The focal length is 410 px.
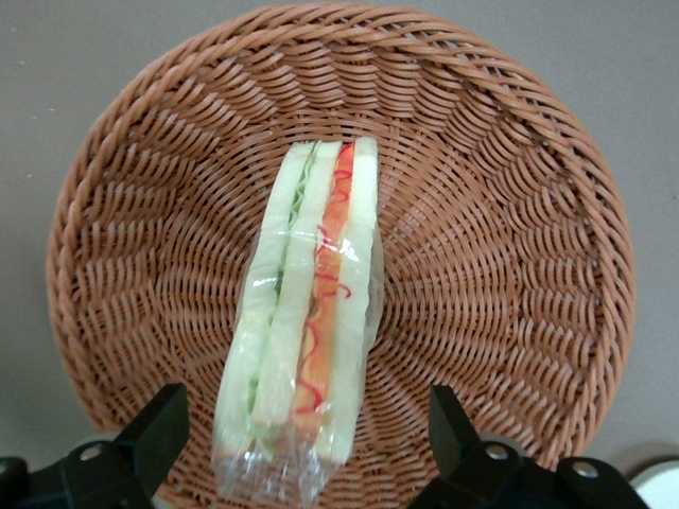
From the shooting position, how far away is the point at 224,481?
139mm

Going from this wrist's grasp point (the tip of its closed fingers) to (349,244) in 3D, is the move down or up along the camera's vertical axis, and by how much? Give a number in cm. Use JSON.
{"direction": "up", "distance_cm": 5.9}

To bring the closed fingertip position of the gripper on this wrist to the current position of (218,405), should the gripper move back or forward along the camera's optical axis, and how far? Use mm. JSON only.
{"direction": "back", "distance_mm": 20}

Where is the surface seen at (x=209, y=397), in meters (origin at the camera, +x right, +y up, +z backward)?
(-0.086, -0.089, -0.266)

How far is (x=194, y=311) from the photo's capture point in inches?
10.05

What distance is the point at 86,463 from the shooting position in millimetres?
100

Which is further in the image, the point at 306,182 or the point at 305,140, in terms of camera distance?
the point at 305,140

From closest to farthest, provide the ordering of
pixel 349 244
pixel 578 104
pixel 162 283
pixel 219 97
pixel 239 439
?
pixel 239 439 < pixel 349 244 < pixel 219 97 < pixel 578 104 < pixel 162 283

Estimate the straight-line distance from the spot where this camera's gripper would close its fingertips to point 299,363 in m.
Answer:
0.026

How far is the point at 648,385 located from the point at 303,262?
0.246 meters

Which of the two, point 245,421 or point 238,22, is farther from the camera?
point 238,22

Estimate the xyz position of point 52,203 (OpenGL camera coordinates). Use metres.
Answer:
(-0.182, 0.036, -0.257)

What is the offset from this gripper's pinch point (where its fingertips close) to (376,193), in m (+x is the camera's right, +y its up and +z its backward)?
(0.027, 0.081, -0.016)

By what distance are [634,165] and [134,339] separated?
310 mm

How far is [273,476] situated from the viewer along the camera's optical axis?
0.455ft

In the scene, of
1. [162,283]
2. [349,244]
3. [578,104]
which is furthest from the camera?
[162,283]

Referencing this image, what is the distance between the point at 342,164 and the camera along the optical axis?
0.183 metres

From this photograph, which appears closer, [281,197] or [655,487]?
[281,197]

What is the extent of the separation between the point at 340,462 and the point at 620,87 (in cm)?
24.2

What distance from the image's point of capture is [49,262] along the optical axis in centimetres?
21.0

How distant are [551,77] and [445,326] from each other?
0.152 meters

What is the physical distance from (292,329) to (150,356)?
0.489ft

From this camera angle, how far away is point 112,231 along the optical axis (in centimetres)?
22.2

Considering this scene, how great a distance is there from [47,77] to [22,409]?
0.225 metres

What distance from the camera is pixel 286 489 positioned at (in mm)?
140

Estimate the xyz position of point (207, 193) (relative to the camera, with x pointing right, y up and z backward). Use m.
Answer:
(-0.079, 0.039, -0.241)

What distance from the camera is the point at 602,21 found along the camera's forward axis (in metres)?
0.220
